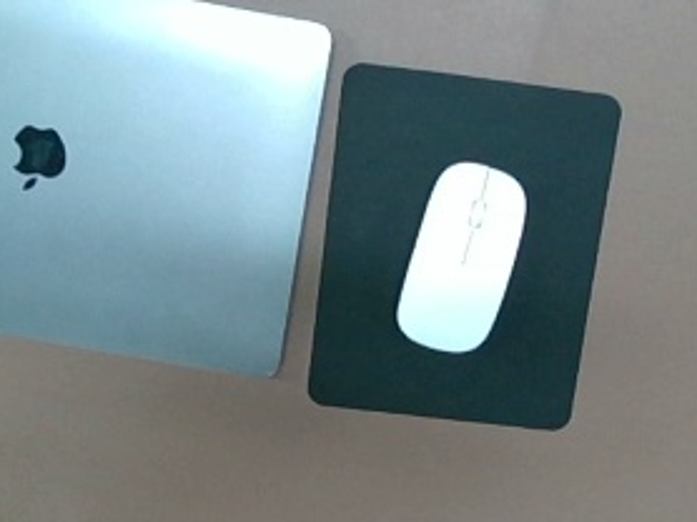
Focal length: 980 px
Operator: Could a parallel gripper set to 5 inches close around the mouse at (455, 284)? True or false?
Robot: True.
Operator: how long is the mouse at (455, 284)
Robot: 4.5 inches.
Operator: Tell me how far into the scene the mouse at (455, 284) sits, measured from the camera.
Robot: 22.9 inches.
Operator: What distance is the silver laptop at (31, 154) from the camera at?
Robot: 21.9 inches.
Operator: Find the real distance, not the image one, between the silver laptop at (31, 154) and the mouse at (455, 284).
Robot: 10.1 inches.
